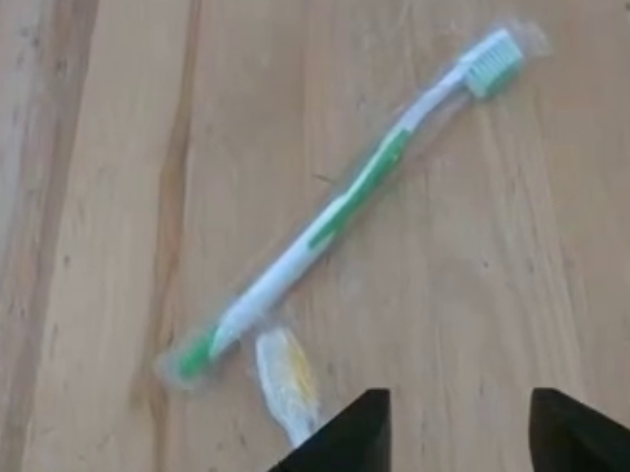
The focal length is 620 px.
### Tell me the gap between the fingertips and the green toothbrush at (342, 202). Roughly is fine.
roughly 136 mm

